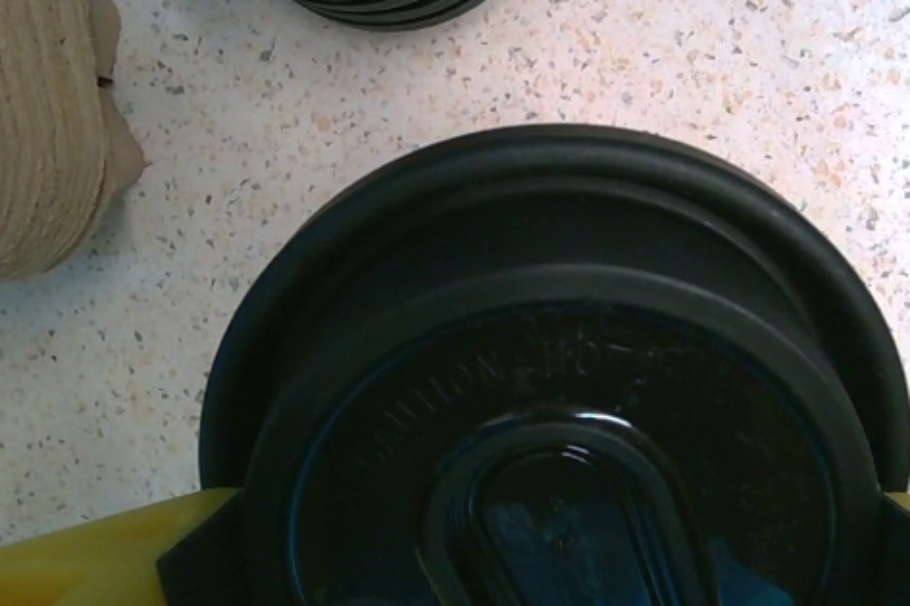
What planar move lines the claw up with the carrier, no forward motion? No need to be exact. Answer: Left: 0.12 metres / up: 0.03 metres.
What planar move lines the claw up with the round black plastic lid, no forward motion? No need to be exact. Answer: Left: 0.00 metres / up: 0.02 metres.
